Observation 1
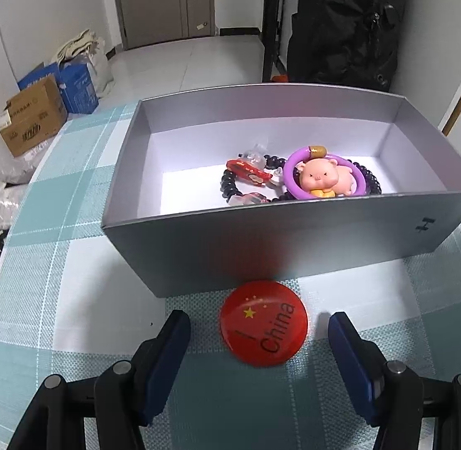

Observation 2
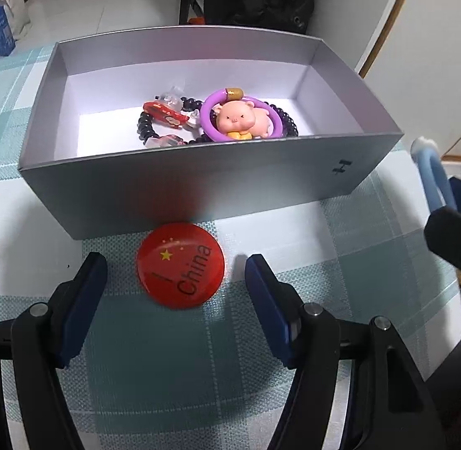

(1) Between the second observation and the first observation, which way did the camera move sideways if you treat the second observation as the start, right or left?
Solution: left
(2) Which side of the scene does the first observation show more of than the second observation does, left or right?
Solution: left
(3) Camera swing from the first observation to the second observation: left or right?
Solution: right
